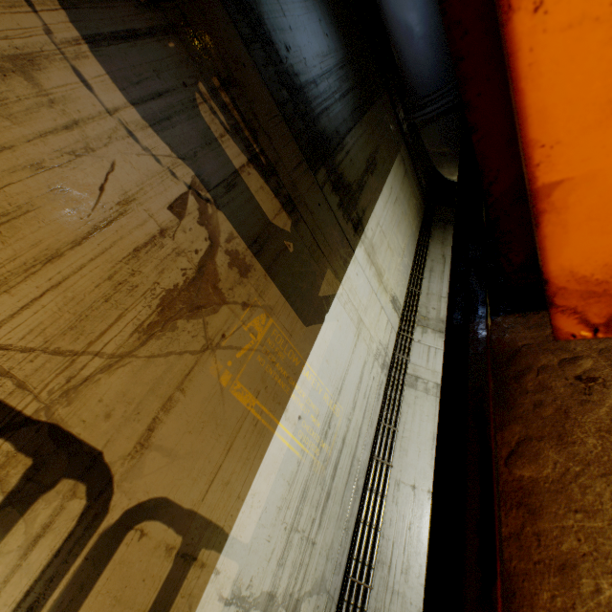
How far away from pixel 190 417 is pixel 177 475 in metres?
0.42

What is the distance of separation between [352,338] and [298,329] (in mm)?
1336

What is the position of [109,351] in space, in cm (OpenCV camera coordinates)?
(-134, 31, 209)

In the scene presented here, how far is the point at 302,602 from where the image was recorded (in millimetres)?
3131

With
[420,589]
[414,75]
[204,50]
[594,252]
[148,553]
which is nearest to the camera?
[594,252]

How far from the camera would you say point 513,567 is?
2.27 feet

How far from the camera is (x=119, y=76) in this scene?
96.0 inches

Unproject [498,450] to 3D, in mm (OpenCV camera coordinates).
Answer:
(550, 414, 874)

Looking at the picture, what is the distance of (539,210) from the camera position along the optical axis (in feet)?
1.37

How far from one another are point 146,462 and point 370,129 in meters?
7.48

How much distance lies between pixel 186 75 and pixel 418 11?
2.13m

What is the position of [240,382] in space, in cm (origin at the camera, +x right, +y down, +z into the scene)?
(-63, 74, 293)

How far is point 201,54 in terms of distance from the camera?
3.18 meters

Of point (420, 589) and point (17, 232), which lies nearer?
point (17, 232)

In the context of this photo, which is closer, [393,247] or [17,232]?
[17,232]

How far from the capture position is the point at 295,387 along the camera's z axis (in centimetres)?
354

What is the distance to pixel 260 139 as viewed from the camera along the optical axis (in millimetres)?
3742

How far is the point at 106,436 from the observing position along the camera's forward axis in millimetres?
1997

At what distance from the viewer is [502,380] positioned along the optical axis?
102cm

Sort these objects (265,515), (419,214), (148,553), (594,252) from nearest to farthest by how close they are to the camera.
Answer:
(594,252) → (148,553) → (265,515) → (419,214)

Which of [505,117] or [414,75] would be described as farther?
[414,75]

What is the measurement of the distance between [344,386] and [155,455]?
8.99ft

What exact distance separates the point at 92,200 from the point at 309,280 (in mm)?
2527
